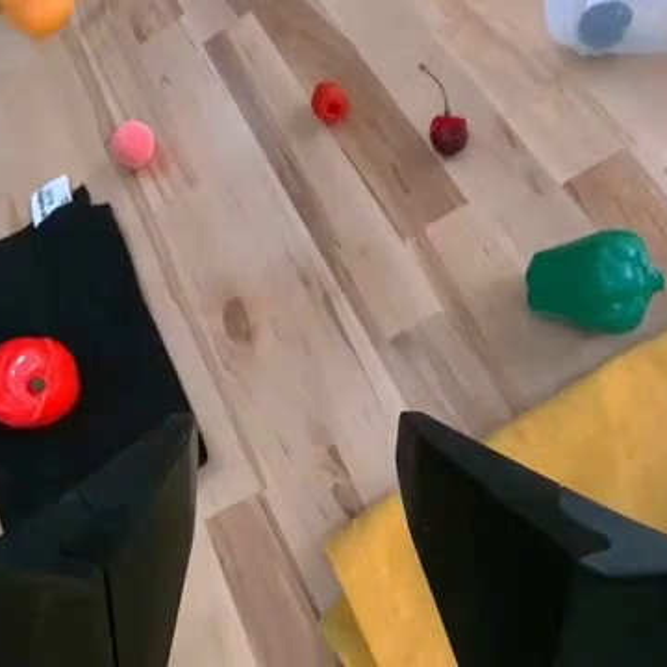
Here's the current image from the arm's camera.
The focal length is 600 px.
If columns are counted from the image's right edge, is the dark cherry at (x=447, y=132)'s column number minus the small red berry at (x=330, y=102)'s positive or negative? Negative.
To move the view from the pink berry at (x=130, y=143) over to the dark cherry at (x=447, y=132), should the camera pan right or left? Right.
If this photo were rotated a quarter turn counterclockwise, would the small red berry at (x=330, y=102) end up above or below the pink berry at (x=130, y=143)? Above.
